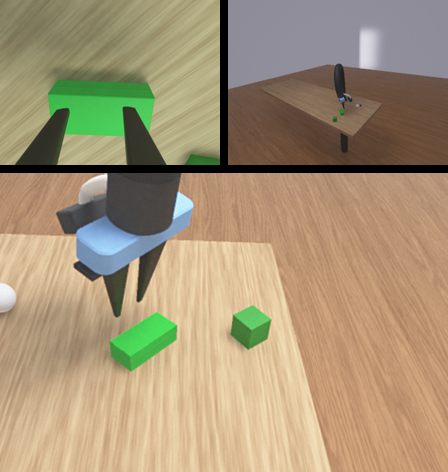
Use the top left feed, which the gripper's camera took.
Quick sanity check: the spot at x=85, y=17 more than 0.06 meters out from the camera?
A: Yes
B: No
A
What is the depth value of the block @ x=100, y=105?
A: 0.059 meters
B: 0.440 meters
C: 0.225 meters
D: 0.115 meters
D
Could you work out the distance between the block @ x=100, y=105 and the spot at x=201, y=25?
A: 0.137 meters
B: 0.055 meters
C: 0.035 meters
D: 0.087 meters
D
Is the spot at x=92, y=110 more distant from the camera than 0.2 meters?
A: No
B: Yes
A
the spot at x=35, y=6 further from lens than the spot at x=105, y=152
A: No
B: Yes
A
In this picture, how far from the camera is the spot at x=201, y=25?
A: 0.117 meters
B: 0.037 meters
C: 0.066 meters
A
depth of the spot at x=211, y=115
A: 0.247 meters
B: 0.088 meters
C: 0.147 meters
C
